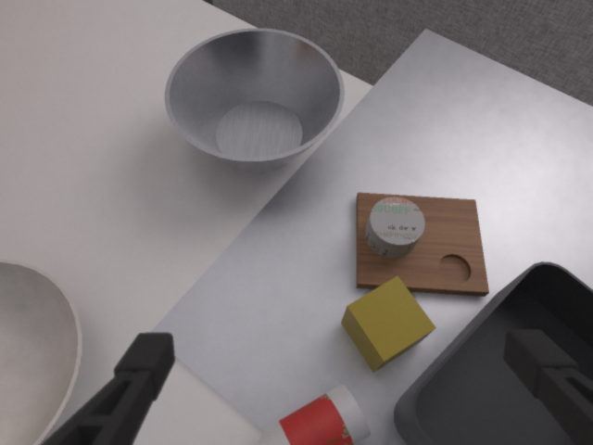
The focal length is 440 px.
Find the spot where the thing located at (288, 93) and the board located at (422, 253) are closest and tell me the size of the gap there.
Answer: 6.7cm.
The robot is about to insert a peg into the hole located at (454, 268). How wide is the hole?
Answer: 3.0cm.
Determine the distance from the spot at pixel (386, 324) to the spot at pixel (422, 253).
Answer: 10.1cm.
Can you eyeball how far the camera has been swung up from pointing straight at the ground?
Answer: 28°.
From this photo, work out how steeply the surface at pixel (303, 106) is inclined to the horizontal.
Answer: 62°.
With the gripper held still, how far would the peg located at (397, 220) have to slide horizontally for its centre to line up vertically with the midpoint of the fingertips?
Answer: 18.6cm.
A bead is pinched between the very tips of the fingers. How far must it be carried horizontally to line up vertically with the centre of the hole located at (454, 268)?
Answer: 19.2cm.
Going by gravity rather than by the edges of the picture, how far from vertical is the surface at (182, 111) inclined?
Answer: 27°.
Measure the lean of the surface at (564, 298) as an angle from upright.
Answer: 0°.
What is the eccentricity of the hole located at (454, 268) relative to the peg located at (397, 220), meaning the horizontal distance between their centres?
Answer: 6.6cm.
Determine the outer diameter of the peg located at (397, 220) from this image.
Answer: 5.0cm.
